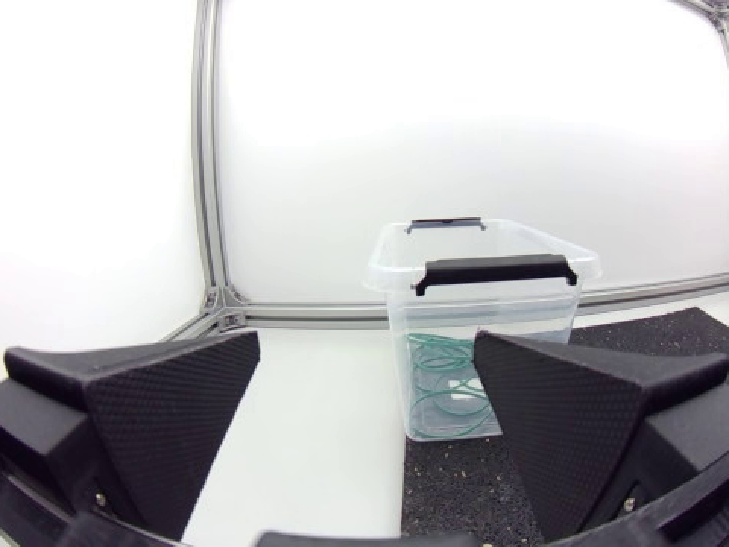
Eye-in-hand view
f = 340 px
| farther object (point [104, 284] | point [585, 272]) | Point [104, 284]. |
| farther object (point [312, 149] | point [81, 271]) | Point [312, 149]. |
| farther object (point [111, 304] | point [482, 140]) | Point [482, 140]. |
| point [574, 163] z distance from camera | 54 cm. |
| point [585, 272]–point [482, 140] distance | 41 cm. |
